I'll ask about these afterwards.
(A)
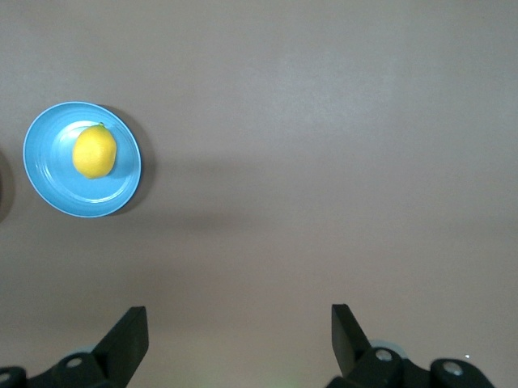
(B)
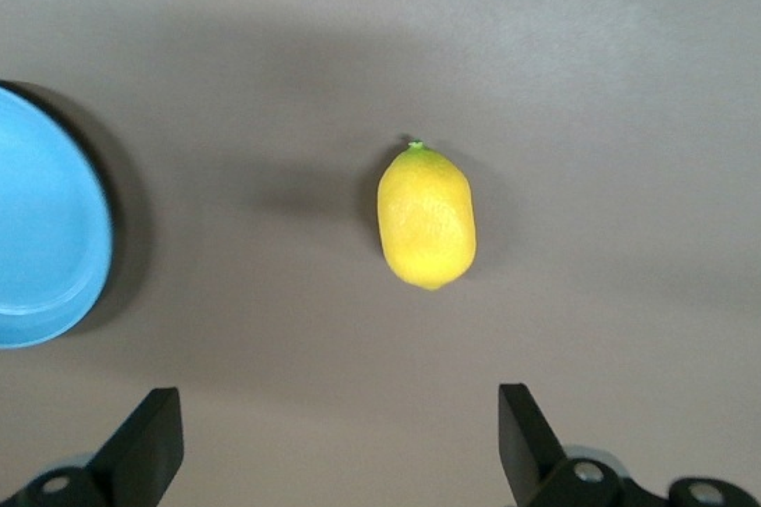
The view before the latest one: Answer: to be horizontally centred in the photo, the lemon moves right.
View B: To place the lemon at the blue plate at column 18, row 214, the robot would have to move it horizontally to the left in the image.
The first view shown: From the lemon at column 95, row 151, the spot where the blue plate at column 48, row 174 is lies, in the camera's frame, 10.9 centimetres left, 3.2 centimetres down and 5.3 centimetres forward.
